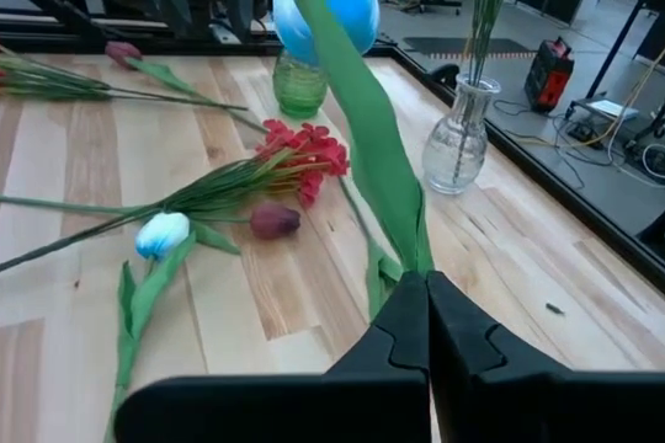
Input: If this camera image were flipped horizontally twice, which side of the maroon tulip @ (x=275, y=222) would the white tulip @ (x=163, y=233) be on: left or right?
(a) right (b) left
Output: b
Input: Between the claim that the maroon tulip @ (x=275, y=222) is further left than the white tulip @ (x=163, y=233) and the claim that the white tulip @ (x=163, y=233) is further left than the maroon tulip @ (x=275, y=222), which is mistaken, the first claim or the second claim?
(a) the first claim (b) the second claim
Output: a
